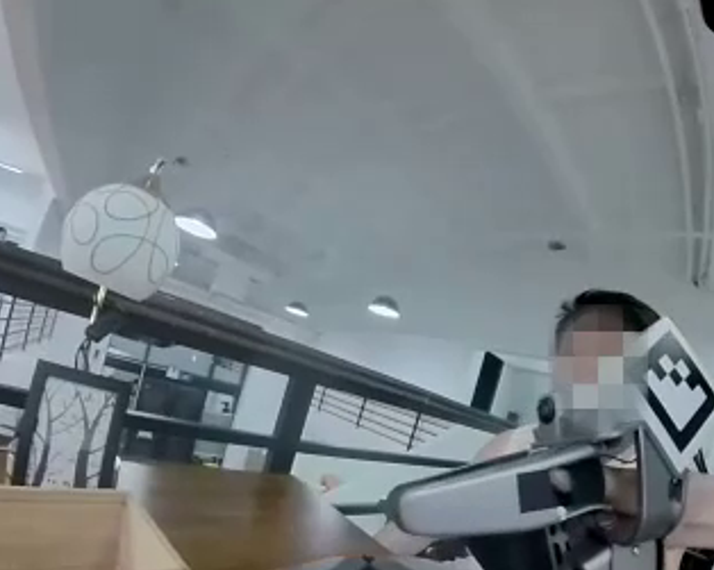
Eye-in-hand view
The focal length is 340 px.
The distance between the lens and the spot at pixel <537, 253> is 3.90 meters.
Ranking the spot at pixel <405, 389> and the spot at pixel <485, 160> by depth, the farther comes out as the spot at pixel <485, 160>.
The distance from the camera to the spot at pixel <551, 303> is 4.52 meters.
